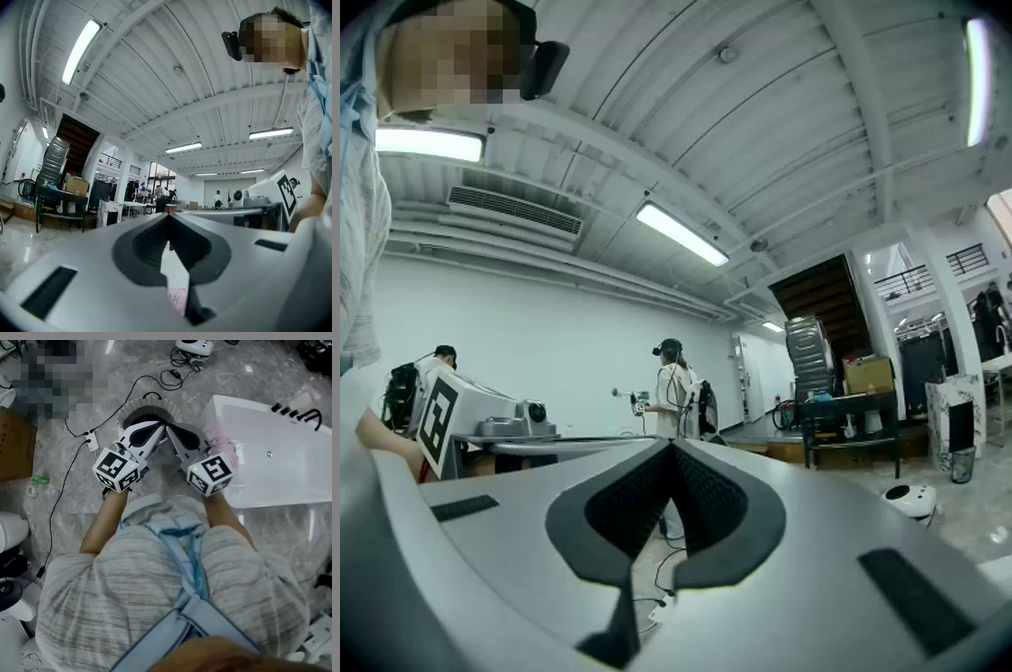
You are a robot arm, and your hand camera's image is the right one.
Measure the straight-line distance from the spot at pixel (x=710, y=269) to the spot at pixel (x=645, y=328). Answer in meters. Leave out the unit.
1.34
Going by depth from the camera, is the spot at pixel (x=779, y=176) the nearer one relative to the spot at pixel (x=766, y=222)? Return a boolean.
true
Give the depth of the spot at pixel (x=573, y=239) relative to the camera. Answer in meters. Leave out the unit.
1.75
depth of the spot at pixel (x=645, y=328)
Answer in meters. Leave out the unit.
2.92
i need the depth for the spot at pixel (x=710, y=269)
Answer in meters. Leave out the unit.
2.95
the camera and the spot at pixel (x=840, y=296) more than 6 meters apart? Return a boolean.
false
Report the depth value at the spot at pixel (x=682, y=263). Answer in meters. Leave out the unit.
2.77
